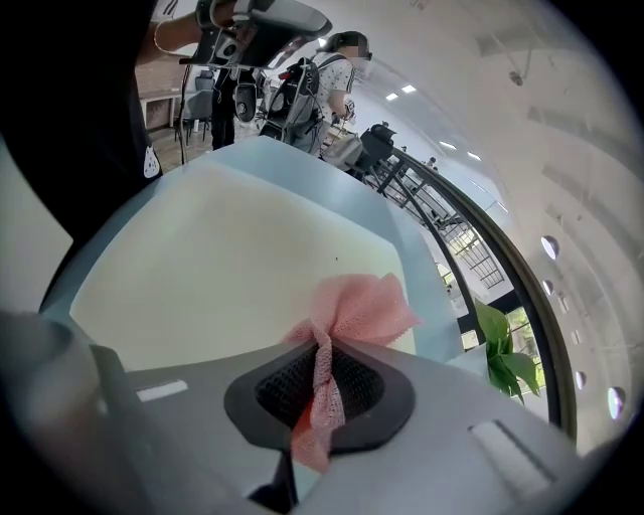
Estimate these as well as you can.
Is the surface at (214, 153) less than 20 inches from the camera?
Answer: Yes
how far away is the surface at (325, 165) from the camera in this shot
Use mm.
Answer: That's 571 millimeters.
